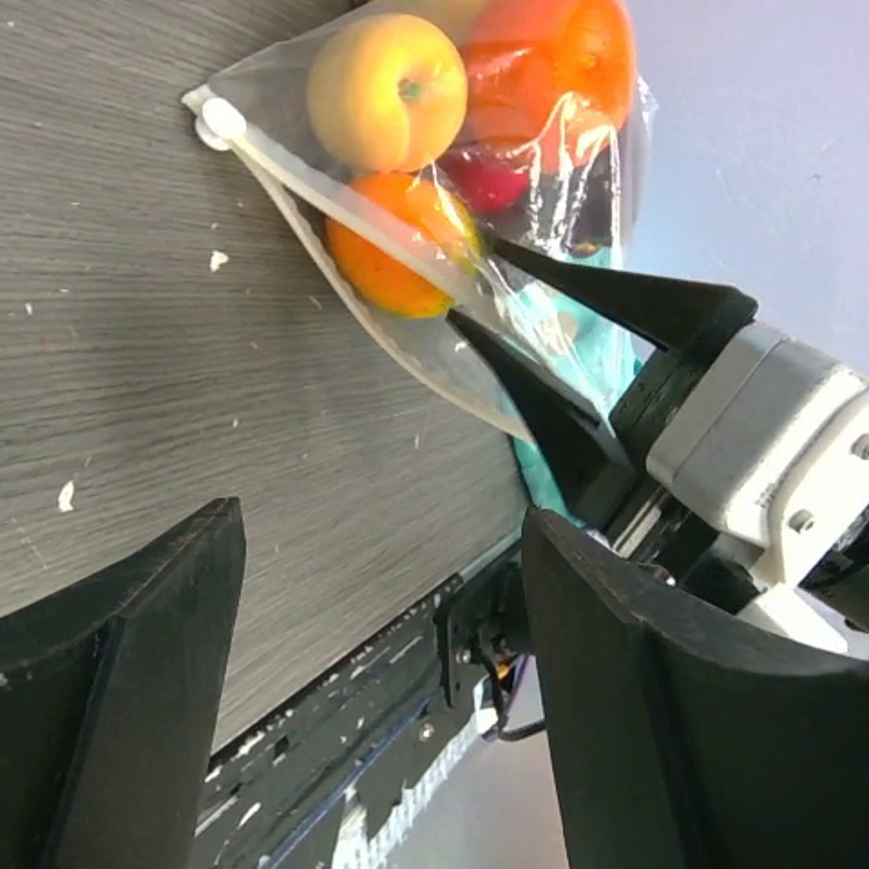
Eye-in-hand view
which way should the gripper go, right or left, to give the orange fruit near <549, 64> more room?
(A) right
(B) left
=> B
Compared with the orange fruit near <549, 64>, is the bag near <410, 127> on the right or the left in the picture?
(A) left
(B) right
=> A
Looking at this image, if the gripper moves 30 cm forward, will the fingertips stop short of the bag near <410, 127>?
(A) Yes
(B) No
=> B
